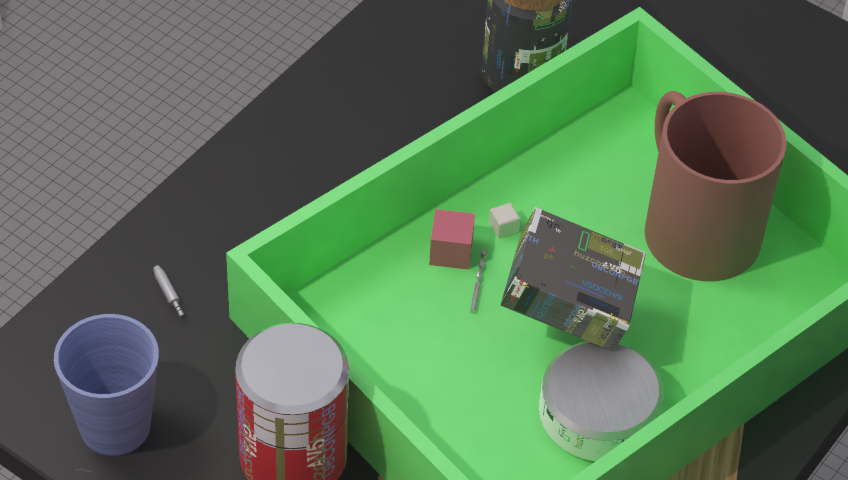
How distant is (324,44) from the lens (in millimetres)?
1748

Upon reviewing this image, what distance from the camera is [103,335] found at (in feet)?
4.827

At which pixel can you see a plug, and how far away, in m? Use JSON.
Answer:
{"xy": [167, 289], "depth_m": 1.573}

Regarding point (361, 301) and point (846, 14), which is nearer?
point (361, 301)

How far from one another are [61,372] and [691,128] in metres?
0.498

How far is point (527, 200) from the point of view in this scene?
1647 millimetres

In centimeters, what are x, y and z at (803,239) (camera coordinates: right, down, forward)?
(28.7, 0.0, 163.4)

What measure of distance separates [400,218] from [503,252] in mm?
82

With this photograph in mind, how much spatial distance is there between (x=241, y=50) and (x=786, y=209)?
1481mm

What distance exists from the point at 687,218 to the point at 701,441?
16.8 cm

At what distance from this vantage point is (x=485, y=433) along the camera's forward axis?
1.510 meters

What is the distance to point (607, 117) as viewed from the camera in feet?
5.595

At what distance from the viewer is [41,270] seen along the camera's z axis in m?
2.745

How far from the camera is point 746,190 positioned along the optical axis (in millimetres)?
1527

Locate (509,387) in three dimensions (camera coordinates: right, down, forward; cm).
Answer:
(6.1, 10.5, 153.6)

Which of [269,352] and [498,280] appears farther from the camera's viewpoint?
[498,280]

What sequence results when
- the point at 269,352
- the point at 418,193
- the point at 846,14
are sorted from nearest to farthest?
the point at 269,352 → the point at 418,193 → the point at 846,14

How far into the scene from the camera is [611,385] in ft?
4.912
